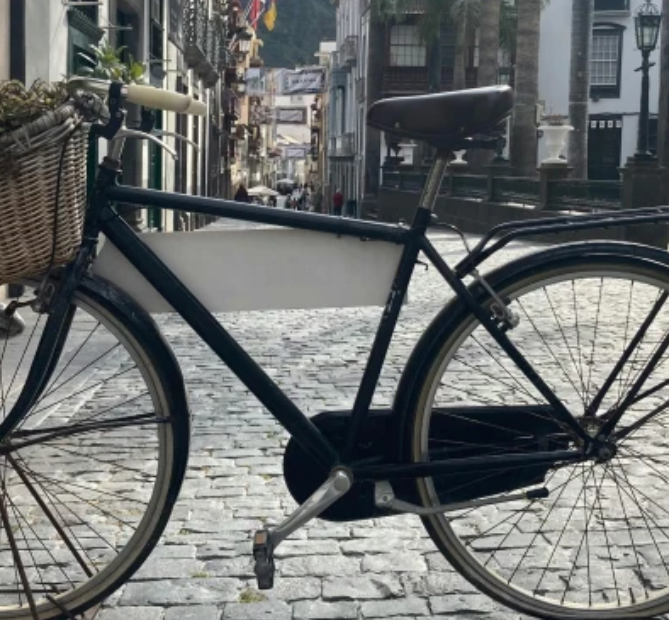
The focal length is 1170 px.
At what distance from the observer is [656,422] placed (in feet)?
10.5

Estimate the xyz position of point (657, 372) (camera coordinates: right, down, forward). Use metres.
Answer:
(0.83, 0.16, 3.05)

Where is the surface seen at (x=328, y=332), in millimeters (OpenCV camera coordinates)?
(-42, 149, 8004)

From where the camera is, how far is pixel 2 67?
1005 centimetres

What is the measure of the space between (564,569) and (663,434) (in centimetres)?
48

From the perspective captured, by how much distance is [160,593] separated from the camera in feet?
10.3

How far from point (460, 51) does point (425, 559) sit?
132 feet

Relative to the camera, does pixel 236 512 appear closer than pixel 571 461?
No

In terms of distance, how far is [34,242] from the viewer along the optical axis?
98.8 inches

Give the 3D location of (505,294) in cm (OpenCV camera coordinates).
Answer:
(39, -4, 271)

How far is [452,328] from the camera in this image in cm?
271

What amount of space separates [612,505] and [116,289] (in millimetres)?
1648

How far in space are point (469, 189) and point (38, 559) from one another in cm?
2549

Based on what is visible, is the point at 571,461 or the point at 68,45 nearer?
the point at 571,461

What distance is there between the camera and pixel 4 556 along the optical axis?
10.9ft

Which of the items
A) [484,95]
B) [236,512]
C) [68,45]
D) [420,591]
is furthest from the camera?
[68,45]

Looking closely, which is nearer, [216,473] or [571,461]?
[571,461]

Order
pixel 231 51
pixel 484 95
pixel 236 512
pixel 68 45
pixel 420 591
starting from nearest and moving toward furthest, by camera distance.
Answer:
pixel 484 95 → pixel 420 591 → pixel 236 512 → pixel 68 45 → pixel 231 51

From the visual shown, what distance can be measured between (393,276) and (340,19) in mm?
76618

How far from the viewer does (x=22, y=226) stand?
247cm

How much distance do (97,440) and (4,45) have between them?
802cm

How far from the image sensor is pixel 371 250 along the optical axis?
2.77m

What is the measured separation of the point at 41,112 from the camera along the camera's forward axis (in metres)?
2.44
